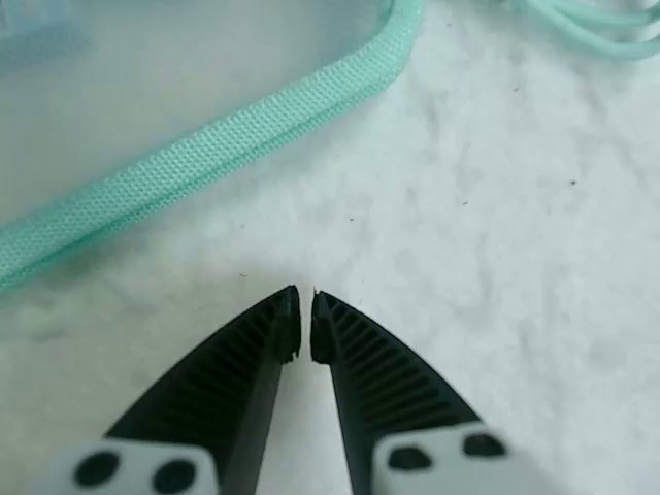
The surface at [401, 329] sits 15.2 cm from the camera.
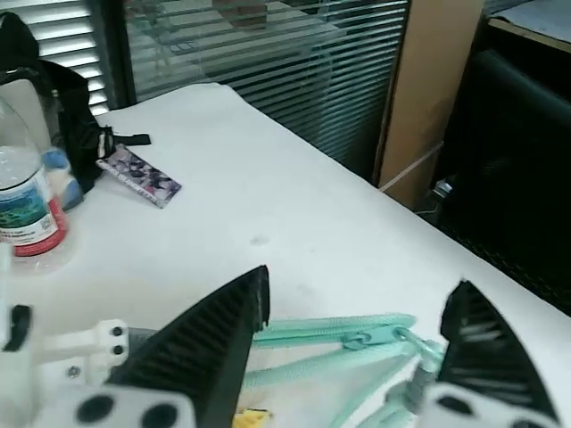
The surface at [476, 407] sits 7.4 cm from the camera.
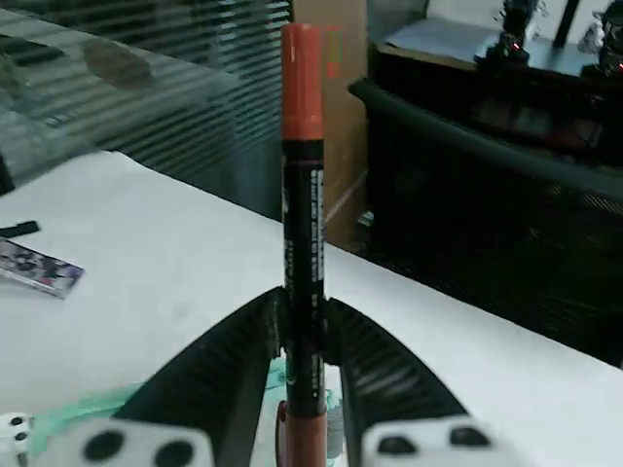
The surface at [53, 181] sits 68.3 cm from the camera.
